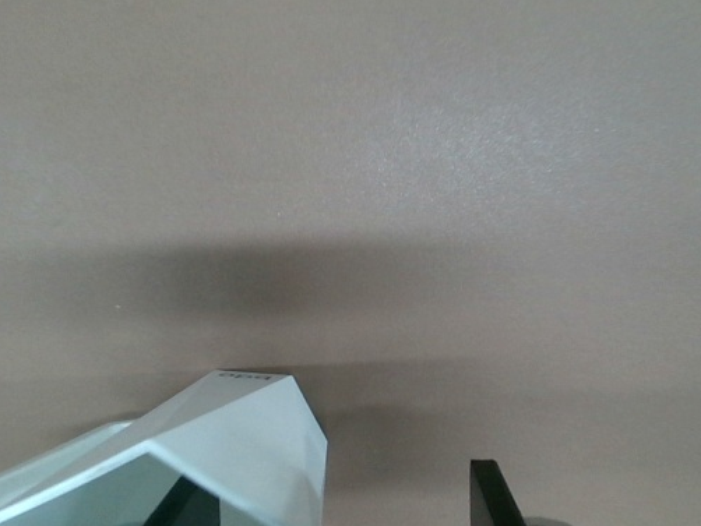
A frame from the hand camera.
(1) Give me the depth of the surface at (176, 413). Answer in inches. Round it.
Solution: 6 in.
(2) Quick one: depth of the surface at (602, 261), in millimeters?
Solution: 201 mm.
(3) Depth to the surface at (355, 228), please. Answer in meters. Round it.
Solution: 0.21 m.
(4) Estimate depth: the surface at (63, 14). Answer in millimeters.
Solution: 206 mm.
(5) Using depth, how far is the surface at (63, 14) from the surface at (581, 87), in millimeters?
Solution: 192 mm.
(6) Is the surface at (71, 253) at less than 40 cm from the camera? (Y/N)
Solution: Y.
